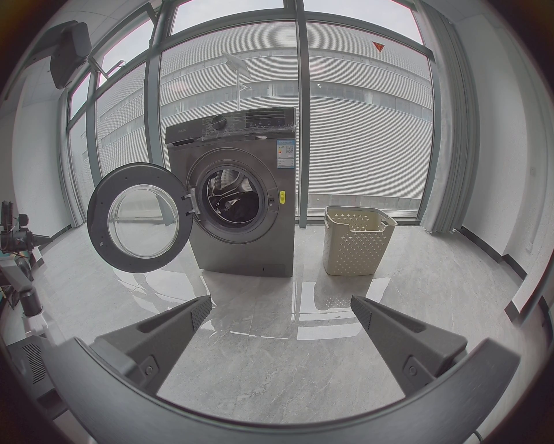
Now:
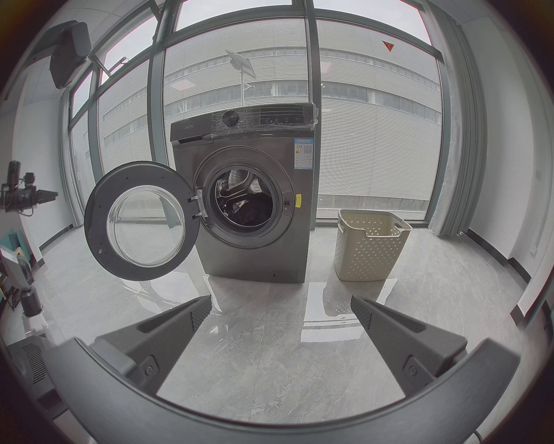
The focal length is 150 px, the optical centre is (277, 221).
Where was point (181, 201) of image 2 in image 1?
[175, 199]
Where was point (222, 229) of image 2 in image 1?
[213, 225]
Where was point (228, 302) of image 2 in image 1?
[220, 294]
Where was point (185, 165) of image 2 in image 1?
[179, 165]
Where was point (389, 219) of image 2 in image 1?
[376, 215]
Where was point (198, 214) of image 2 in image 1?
[192, 211]
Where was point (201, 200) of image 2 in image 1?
[194, 198]
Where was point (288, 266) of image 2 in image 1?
[276, 260]
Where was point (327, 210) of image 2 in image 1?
[318, 208]
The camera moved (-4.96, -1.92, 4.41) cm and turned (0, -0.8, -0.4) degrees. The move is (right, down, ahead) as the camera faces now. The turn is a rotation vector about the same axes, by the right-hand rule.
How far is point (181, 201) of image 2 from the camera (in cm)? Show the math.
In image 1: (175, 199)
Lens distortion: too large to triangulate
Depth: about 52.4 cm
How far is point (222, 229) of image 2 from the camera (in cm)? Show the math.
In image 1: (213, 225)
Lens distortion: small
Without the rotation = (213, 225) rotated by (0, 0.8, 0.4) degrees = (215, 225)
Disparity in x = 215 - 222 = -7 px, too small to triangulate
Depth: about 67.0 cm
